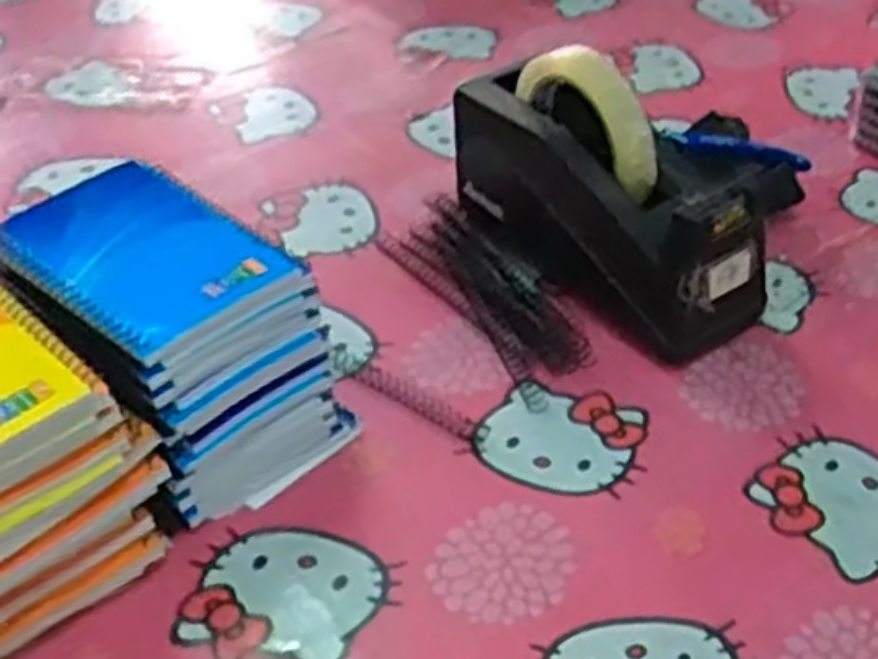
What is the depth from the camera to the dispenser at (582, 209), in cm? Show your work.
Edge pixels: (459, 85), (757, 321)
True size across the line of sight ~ 21.8 cm
Size in pixels = sqrt((757 - 459)**2 + (321 - 85)**2) = 380 px
Focal length ~ 1080 px
Depth = focal length * true size / size in pixels = 1080 * 21.8 / 380 = 62.0 cm
